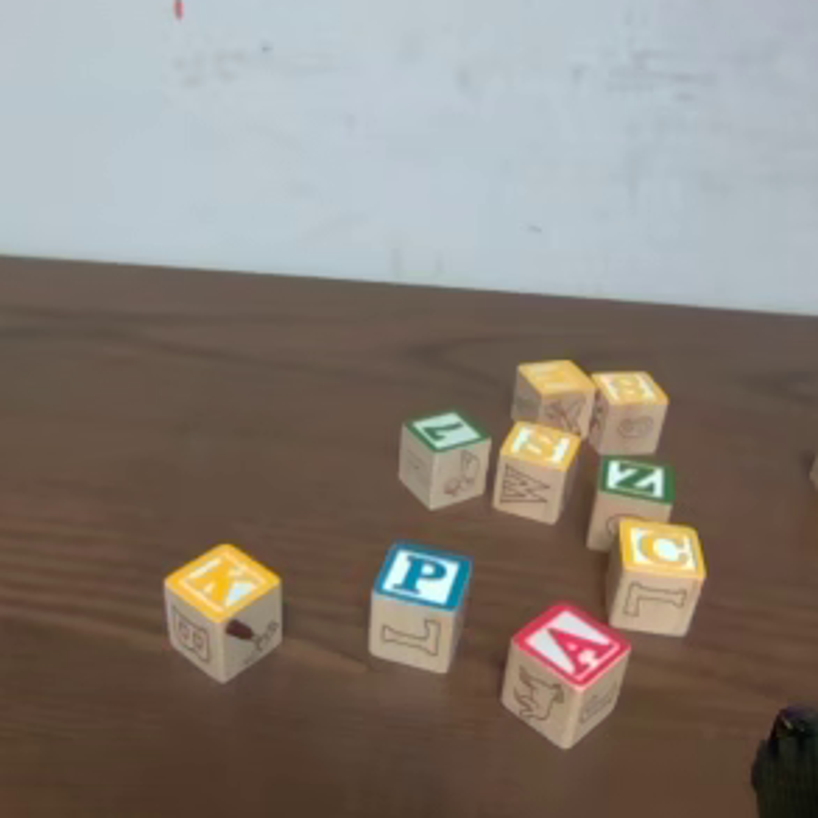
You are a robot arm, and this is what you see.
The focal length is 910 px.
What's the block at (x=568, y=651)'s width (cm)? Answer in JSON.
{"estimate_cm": 4.0}
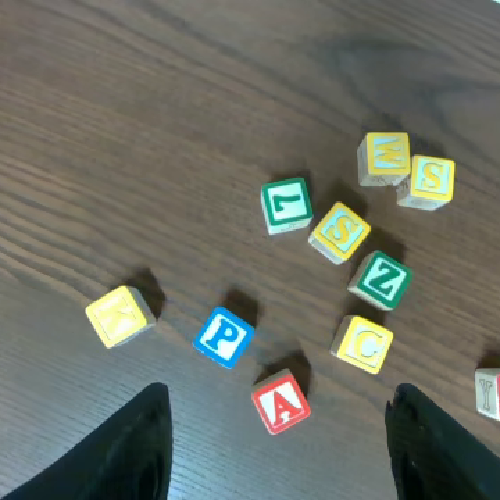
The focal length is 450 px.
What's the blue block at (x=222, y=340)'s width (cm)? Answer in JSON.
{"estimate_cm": 3.0}
